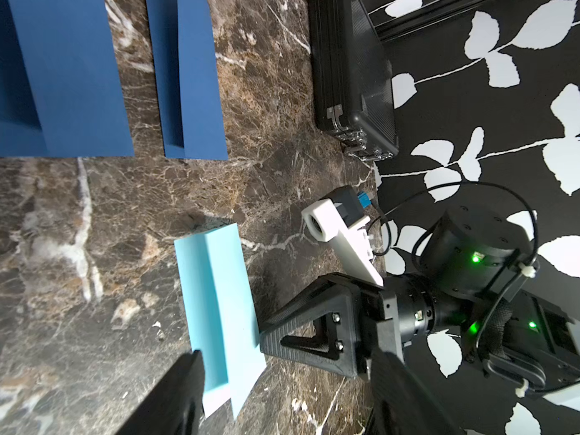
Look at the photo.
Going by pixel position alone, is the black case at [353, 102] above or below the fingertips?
above
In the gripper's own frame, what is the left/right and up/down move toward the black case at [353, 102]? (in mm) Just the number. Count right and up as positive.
[86, 34]
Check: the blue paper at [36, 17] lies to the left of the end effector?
yep
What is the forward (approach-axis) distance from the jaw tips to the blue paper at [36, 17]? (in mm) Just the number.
83
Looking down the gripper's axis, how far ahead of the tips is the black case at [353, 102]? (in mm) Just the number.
330
